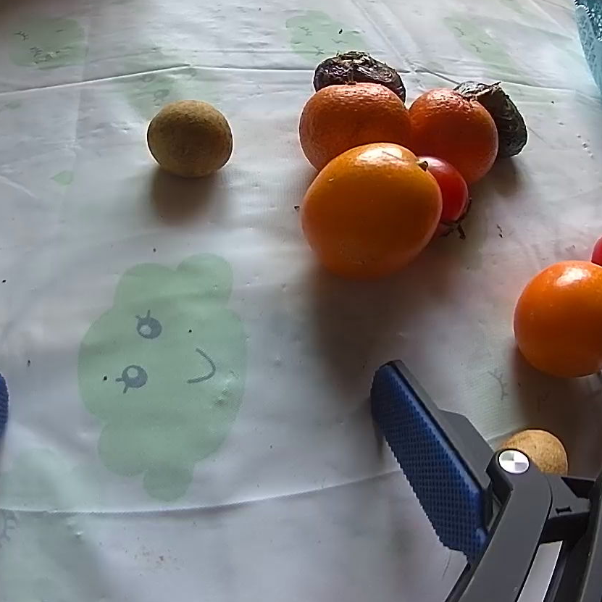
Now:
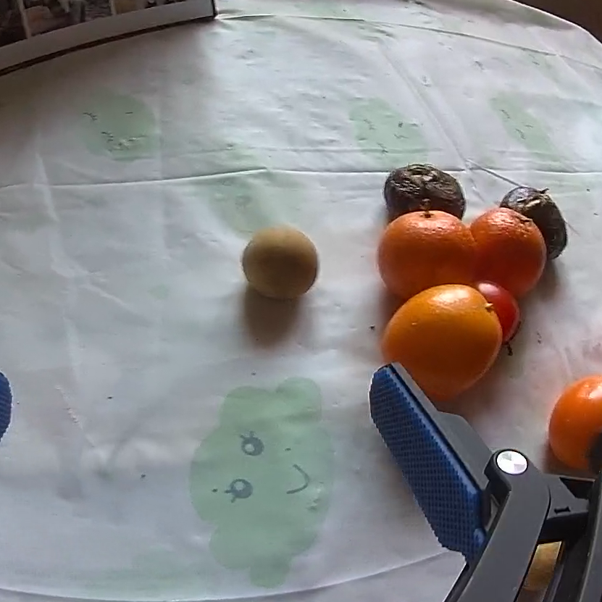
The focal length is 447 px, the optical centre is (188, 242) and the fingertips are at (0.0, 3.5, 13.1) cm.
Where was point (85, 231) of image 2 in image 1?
out of view
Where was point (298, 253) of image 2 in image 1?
[204, 121]
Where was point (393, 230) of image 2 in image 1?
[313, 99]
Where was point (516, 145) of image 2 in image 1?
[470, 56]
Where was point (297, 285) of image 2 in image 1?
[206, 158]
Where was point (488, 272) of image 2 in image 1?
[429, 148]
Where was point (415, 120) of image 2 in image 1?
[356, 28]
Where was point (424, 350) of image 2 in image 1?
[348, 215]
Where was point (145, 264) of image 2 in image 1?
[54, 154]
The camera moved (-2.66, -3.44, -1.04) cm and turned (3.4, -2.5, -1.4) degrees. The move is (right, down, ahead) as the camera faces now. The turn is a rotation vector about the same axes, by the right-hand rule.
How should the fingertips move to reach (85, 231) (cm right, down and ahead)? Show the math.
Same point in image 1: out of view, so can't triangulate
Depth ≈ 19.2 cm
Right of the camera = (x − centre x) × depth ÷ focal length = (85 − 188) × 19.2 ÷ 447 = -4.4 cm
Down from the camera = (y − centre y) × depth ÷ focal length = (231 − 242) × 19.2 ÷ 447 = -0.5 cm
From the fingertips = (right, down, depth) − fingertips = (-4.4, -0.5, 19.2) − (0.0, 3.5, 13.1) = (-4.4, -4.0, 6.1) cm
Is that point where the fingertips would close? no
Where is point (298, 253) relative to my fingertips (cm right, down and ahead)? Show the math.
Same point in image 1: (204, 121)
Lens distortion: small
With the camera's turn undone = (204, 121) rotated by (-3.4, 2.5, 1.4) degrees = (226, 149)
Parallax in y = 149 − 253 = -104 px
Pixels from centre = 149 − 242 = -93 px
Depth = (focal length × move down − pixels from centre × move ahead) ÷ parallax = (447 × (-3.44) − (-93) × (-1.04)) ÷ (-104) = (-1537.68 − 96.72) ÷ (-104) = -1634.4 ÷ (-104) = 15.7 cm
Right of the camera = (x − centre x) × depth ÷ focal length = (298 − 188) × 15.7 ÷ 447 = 3.9 cm
Down from the camera = (y − centre y) × depth ÷ focal length = (253 − 242) × 15.7 ÷ 447 = 0.4 cm
From the fingertips = (right, down, depth) − fingertips = (3.9, 0.4, 15.7) − (0.0, 3.5, 13.1) = (3.9, -3.1, 2.6) cm
Is that point where the fingertips would close? no
